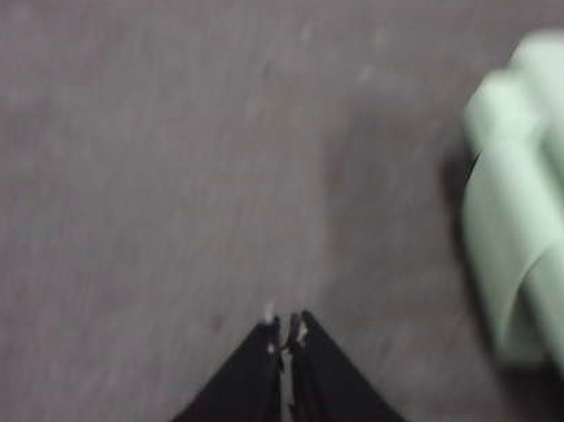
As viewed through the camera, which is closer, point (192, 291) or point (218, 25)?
point (192, 291)

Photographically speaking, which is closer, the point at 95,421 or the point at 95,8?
the point at 95,421

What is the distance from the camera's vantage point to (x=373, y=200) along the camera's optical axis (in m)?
0.350

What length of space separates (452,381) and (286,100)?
0.232 metres

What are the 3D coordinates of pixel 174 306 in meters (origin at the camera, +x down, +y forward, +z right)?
(0.043, 0.283, -0.048)

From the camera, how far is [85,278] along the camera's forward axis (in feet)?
0.954

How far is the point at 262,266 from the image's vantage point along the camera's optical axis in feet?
1.002

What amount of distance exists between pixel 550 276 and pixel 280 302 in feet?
0.404

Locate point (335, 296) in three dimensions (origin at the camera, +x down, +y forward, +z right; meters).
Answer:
(0.040, 0.293, 0.025)

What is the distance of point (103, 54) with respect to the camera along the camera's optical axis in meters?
0.458

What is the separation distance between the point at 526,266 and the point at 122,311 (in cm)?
16.9

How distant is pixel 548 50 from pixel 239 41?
0.254 m

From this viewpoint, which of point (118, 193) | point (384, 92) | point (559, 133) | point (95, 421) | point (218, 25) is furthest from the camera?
point (218, 25)

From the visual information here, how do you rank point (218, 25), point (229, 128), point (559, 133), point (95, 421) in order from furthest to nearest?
point (218, 25) > point (229, 128) > point (559, 133) > point (95, 421)

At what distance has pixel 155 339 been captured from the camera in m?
0.268

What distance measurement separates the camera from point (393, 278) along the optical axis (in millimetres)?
304

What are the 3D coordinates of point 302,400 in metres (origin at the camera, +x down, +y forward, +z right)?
(0.031, 0.103, 0.003)

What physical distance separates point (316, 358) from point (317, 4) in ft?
1.688

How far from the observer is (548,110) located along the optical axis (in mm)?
273

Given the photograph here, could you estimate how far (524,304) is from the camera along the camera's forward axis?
232 millimetres

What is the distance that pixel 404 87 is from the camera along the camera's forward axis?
0.457m

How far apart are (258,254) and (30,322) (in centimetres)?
10.7

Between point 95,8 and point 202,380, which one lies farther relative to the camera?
point 95,8
